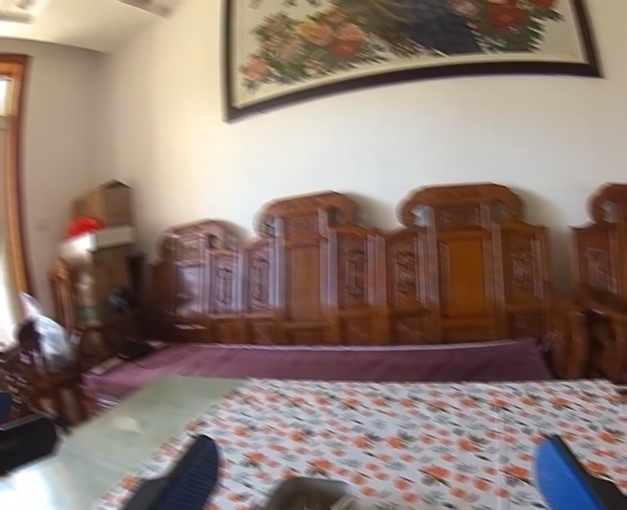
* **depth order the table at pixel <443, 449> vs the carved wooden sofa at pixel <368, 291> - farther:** the carved wooden sofa
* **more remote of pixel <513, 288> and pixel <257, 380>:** pixel <513, 288>
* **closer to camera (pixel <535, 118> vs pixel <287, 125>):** pixel <535, 118>
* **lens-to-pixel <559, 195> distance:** 1.4 m
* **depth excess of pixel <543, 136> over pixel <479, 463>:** 0.8 m
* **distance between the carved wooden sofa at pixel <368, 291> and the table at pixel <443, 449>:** 1.1 m
